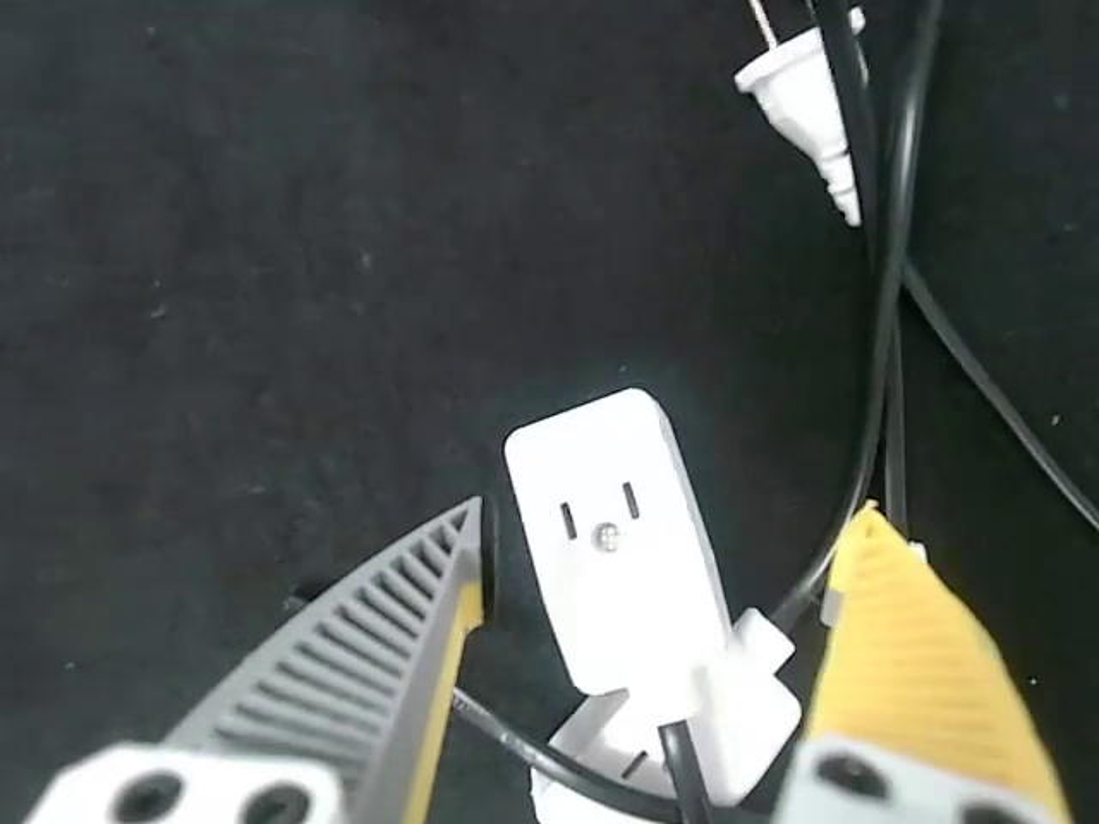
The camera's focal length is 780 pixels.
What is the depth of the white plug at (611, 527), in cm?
13.2
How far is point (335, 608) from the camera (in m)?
0.10
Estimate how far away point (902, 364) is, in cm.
16.2
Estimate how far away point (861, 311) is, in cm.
16.1
